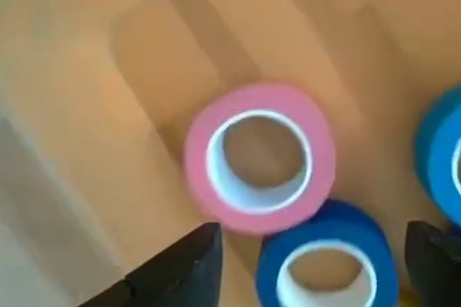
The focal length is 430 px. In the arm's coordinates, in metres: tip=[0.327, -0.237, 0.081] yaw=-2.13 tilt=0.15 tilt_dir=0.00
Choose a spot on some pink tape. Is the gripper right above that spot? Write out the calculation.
Pink tape: pixel (254, 210)
Where the gripper would land: (316, 174)
Offset right in the picture ≈ -0.025 m
Offset up in the picture ≈ -0.015 m
Picture right, in the arm's axes = (cos(yaw), sin(yaw)) = (cos(-2.13), sin(-2.13)) = (-0.531, -0.848)
Picture up, in the arm's axes = (-sin(yaw), cos(yaw)) = (0.848, -0.531)
Move = offset right × picture right + offset up × picture up = -0.025 × (-0.531, -0.848) + (-0.015) × (0.848, -0.531) = (0.001, 0.029) m
Goal = tip + move = (0.327, -0.237) + (0.001, 0.029) = (0.328, -0.208) m
Length of the move = √(0.001² + 0.029²) = 0.029 m
Lined up (within 0.02 m)? 0.029 ≥ 0.02, so no
